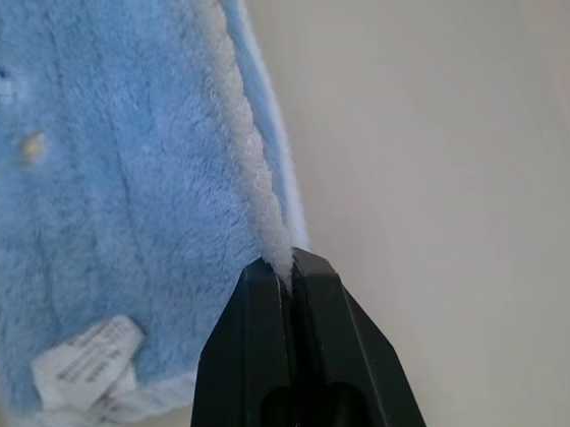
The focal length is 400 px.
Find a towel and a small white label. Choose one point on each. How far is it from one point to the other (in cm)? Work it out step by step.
Towel: pixel (128, 158), depth ≈ 12.4 cm
Small white label: pixel (88, 368), depth ≈ 11.0 cm
Gap across the image ≈ 6.1 cm
Depth gap = 12.4 - 11.0 = 1.4 cm
Straight-line distance = √(gap across the image² + depth gap²) = √(6.1² + 1.4²) = 6.3 cm
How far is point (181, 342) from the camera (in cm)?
11.4
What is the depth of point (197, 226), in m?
0.118
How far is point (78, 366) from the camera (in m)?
0.110
